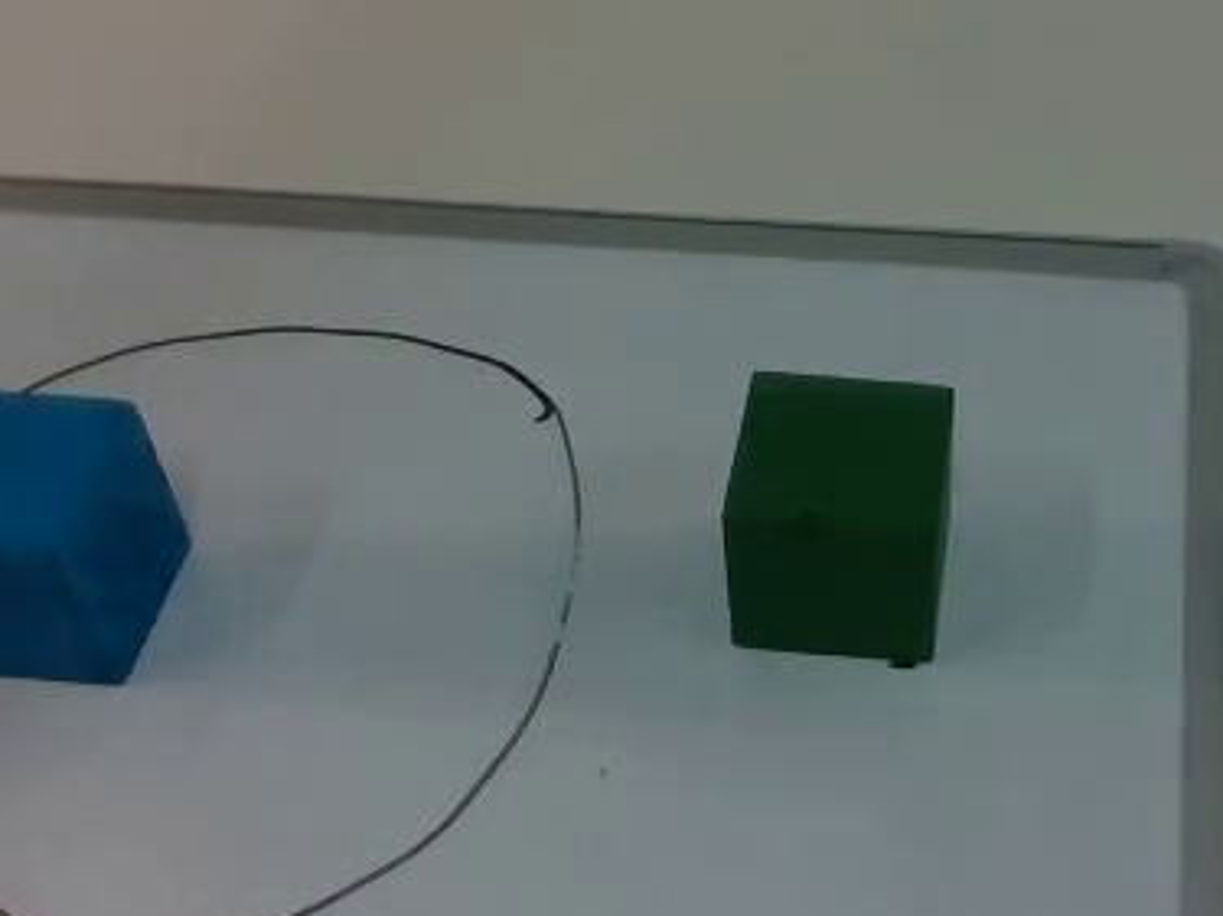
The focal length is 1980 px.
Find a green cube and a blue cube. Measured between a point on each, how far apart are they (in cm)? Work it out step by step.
Green cube: at (839, 487), depth ~ 45.4 cm
Blue cube: at (21, 536), depth ~ 44.4 cm
Difference across the image ~ 18.2 cm
Depth difference = 45.4 - 44.4 = 1.0 cm
Distance = sqrt(difference across the image**2 + depth difference**2) = sqrt(18.2**2 + 1.0**2) = 18.2 cm
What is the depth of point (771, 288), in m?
0.582
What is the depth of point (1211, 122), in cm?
64.0
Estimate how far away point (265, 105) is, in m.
0.650
